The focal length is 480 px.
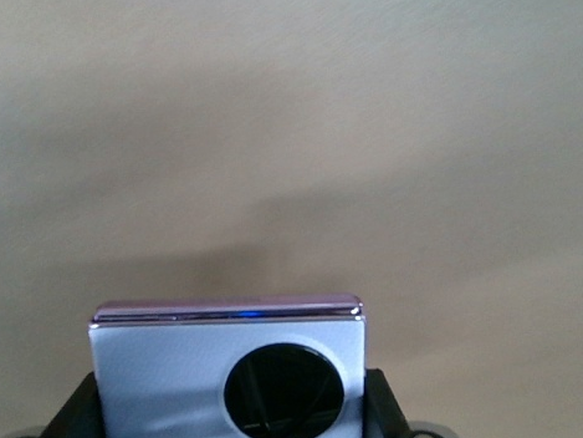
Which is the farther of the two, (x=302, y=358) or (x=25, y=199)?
(x=25, y=199)

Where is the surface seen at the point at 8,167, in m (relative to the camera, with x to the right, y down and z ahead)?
(-0.113, -0.021, 0.185)

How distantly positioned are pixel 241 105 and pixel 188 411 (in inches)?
4.50

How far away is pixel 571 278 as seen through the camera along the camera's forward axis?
237 mm

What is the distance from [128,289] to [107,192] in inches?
1.76

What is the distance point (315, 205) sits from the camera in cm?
20.7

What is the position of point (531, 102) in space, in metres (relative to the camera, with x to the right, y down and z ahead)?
(0.100, -0.049, 0.204)

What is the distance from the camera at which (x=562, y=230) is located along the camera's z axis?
0.745 ft

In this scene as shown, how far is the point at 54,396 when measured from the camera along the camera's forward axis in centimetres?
22.1

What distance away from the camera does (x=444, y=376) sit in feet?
0.810

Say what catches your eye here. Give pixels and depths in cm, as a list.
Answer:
- phone (177, 381): 12.5 cm

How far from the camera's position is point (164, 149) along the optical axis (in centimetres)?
19.1

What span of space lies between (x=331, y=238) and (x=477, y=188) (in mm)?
68

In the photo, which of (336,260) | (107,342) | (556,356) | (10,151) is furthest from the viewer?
(556,356)

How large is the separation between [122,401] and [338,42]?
0.146m

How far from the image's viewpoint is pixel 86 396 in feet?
0.435

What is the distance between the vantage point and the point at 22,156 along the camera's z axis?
18.4 centimetres

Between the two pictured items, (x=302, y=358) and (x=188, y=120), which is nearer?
(x=302, y=358)
